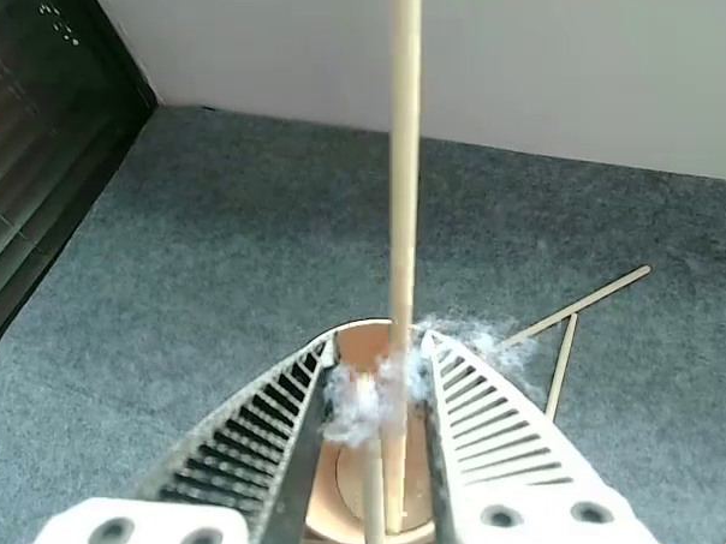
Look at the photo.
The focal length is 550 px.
Depth to the spot at pixel (27, 332), please. I need it in millimetres.
Around 430mm.
Which one is more distant from the lens: the spot at pixel (474, 515) or the spot at pixel (120, 353)?
The spot at pixel (120, 353), I'd say.
i need the depth for the spot at pixel (561, 354)
I need it in millimetres.
I'd estimate 382mm.
Distance of the spot at pixel (713, 252) from the lens (millimetres)?
412mm, roughly.
Please tell me the depth of the spot at pixel (696, 285) as seen from the camera. I need it in millimetres.
Roughly 401mm from the viewpoint.
the depth at the spot at pixel (714, 364) (millimetres)?
373mm from the camera.
